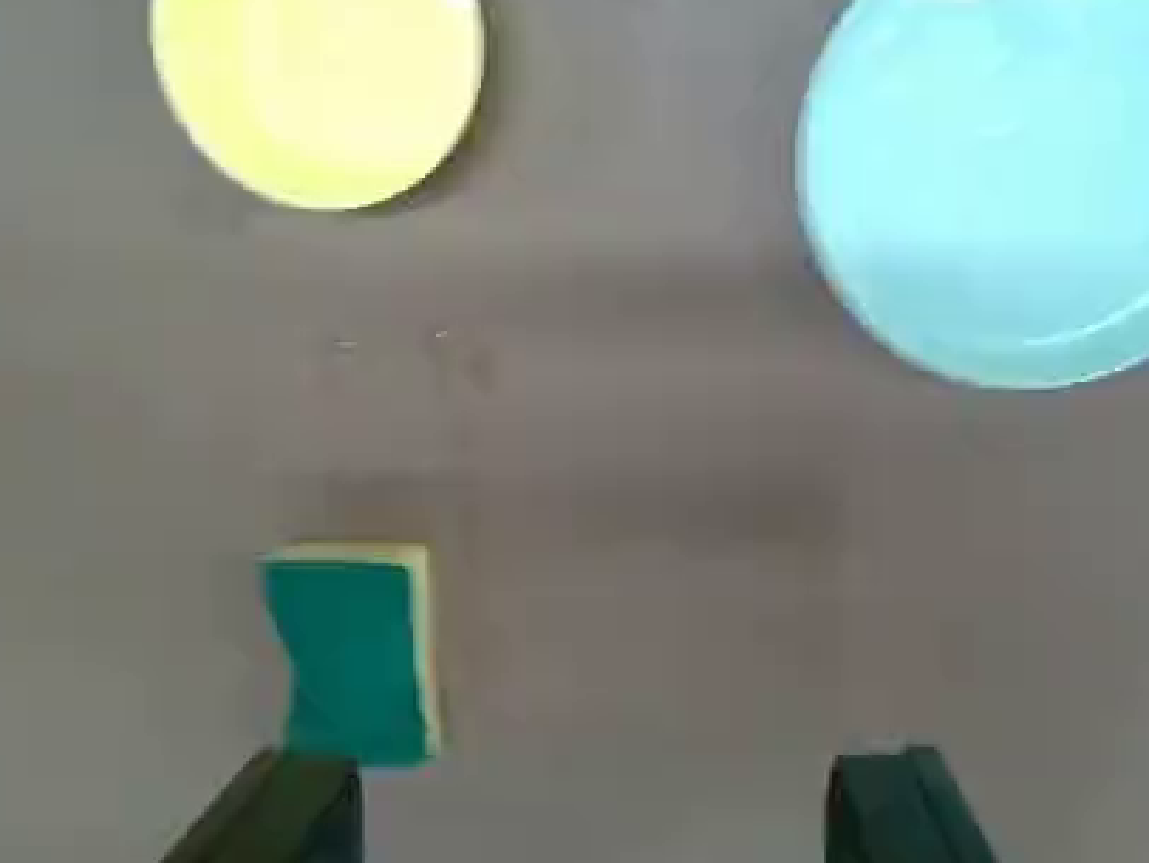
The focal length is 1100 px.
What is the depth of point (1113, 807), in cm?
52.0
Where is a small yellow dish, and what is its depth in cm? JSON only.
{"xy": [318, 32], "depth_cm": 42.6}
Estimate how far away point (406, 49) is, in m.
0.424
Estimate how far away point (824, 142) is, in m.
0.423
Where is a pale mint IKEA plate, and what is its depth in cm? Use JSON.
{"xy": [1054, 106], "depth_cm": 42.0}
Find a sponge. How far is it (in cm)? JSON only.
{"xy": [352, 601], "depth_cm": 47.9}
